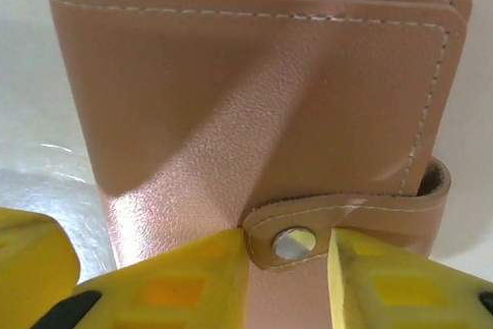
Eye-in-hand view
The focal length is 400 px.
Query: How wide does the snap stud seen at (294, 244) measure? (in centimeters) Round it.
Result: Best guess: 1 cm.
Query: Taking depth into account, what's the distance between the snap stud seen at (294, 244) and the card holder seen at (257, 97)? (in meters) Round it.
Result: That's roughly 0.04 m.
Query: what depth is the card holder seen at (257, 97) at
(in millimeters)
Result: Maybe 72 mm.
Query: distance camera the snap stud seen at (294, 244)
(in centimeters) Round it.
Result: That's 9 cm.
